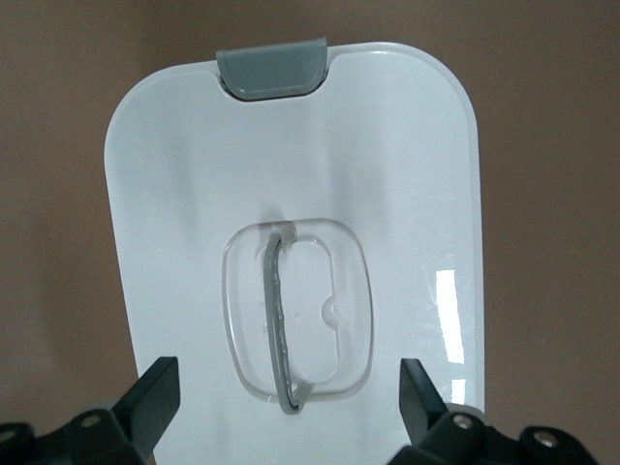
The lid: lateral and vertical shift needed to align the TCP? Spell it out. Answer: right zero centimetres, then up six centimetres
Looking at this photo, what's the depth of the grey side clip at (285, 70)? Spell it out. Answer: twenty-two centimetres
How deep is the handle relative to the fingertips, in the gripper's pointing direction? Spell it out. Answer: six centimetres
